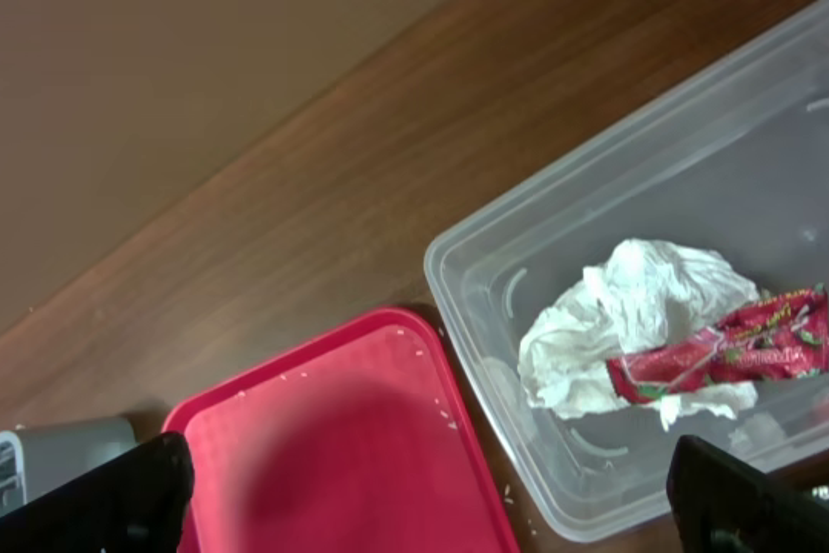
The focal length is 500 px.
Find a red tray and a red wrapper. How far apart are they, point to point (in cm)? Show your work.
Red tray: pixel (340, 463), depth ≈ 41.2 cm
Red wrapper: pixel (766, 344), depth ≈ 29.3 cm
Gap across the image ≈ 29.7 cm
Depth gap = 41.2 − 29.3 = 11.9 cm
Straight-line distance = √(gap across the image² + depth gap²) = √(29.7² + 11.9²) = 32.0 cm
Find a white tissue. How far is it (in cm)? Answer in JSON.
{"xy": [665, 286], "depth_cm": 31.8}
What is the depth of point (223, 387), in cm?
45.5
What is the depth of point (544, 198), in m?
0.311
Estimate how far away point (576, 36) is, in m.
0.411
